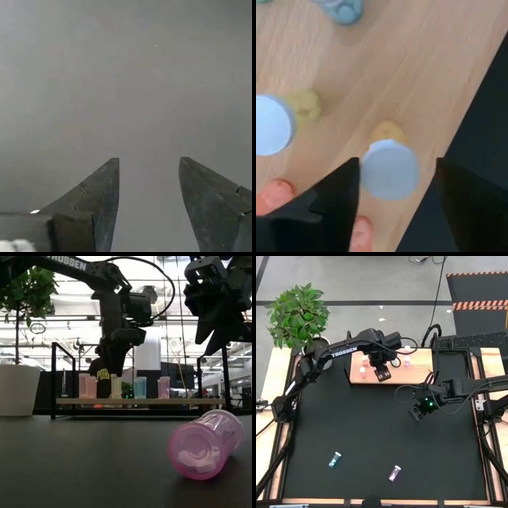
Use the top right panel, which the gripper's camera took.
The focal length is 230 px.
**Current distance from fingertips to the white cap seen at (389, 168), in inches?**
Around 0.6 inches

